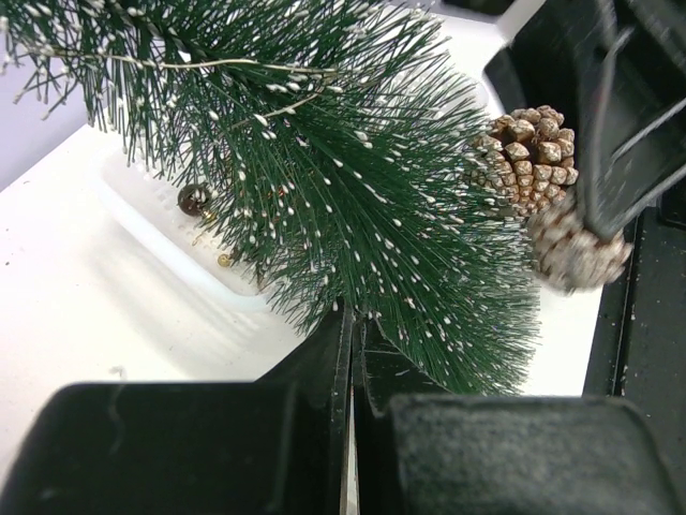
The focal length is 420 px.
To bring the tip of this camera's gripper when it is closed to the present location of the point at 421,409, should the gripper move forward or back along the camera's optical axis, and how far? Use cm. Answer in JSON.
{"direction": "back", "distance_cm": 11.7}

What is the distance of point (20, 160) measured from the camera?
0.545 m

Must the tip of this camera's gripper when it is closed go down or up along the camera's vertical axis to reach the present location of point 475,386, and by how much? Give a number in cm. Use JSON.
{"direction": "down", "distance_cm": 3.1}

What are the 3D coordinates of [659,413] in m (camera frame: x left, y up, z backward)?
(-0.255, -0.127, -0.339)

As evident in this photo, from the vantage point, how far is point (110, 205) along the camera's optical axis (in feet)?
1.207

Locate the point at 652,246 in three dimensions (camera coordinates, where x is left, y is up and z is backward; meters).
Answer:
(-0.316, 0.012, -0.430)

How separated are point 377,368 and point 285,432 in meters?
0.054

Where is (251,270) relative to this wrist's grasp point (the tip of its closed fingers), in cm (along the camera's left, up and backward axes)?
(10.1, 0.6, -28.5)

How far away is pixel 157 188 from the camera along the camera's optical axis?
50.4 cm

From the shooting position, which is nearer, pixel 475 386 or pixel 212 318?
pixel 475 386

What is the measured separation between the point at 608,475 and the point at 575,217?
16.2cm

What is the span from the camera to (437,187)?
12.6 cm

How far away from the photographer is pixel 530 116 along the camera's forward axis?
0.491 ft

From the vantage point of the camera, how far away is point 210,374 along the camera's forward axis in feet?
1.253

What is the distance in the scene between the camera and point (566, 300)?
1.337 feet

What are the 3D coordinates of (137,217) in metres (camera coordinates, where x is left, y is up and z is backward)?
(0.181, 0.035, -0.357)

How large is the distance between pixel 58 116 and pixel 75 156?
0.063 meters

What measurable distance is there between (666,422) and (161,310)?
0.463 m

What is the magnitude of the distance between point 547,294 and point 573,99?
0.250m

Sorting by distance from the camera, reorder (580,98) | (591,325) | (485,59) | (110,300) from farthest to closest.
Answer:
(485,59), (110,300), (591,325), (580,98)

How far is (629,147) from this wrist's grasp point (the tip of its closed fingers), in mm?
137

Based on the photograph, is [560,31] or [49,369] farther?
[49,369]

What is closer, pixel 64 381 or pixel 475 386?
pixel 475 386

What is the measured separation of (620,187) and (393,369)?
0.460 feet

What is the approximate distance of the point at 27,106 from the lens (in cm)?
53.1

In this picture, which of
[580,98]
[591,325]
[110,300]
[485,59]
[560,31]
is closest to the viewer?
[580,98]

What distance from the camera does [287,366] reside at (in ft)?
0.288
